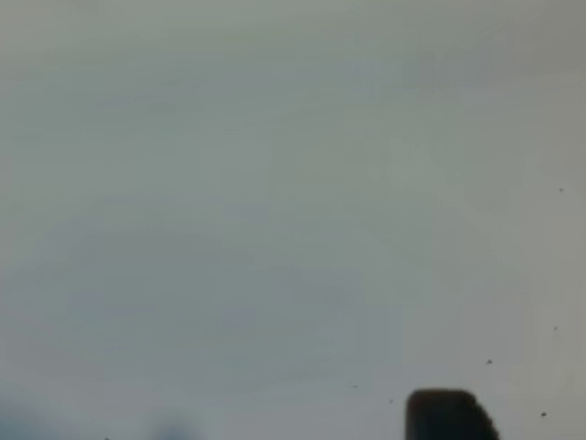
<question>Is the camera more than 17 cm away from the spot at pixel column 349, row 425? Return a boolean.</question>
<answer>true</answer>
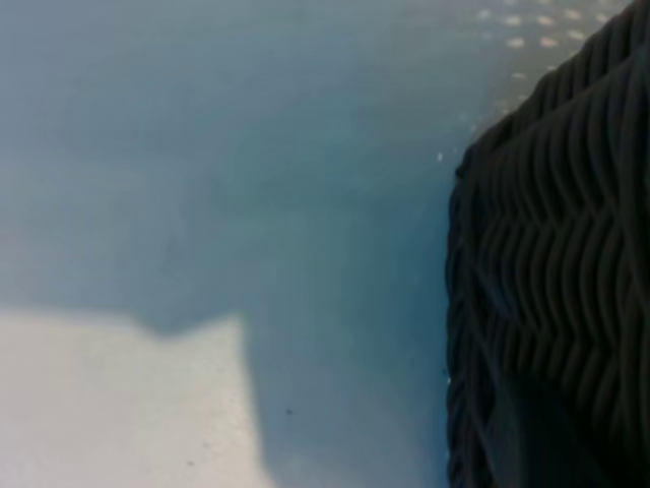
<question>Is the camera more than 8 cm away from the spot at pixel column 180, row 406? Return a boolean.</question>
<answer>true</answer>
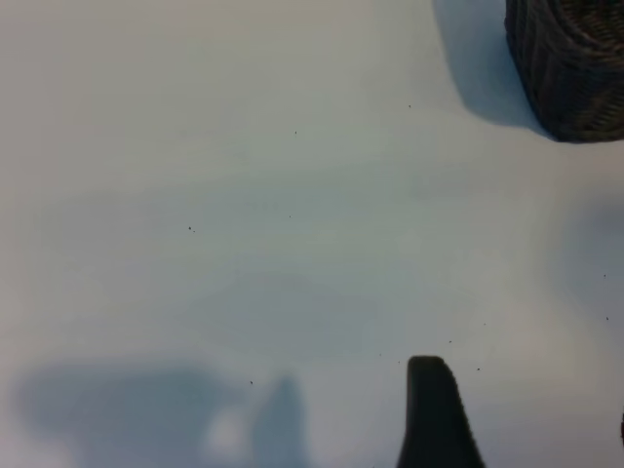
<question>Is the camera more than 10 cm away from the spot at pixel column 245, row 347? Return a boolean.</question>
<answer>true</answer>
